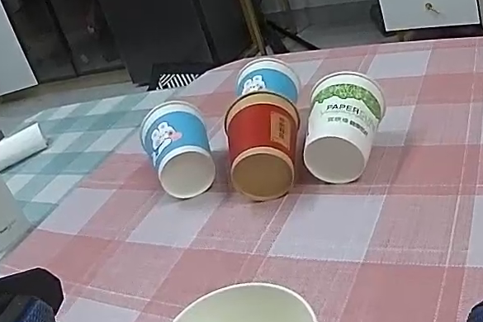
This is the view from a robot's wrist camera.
Input: Suppose the frame gets spun around a half turn. Would the red cup at pixel (x=262, y=121) then be to the left or right of the paper cup at pixel (x=344, y=99)?
Output: right
Input: With x increasing toward the image's left edge, which of the paper cup at pixel (x=344, y=99) or the red cup at pixel (x=262, y=121) has the larger x?
Output: the red cup
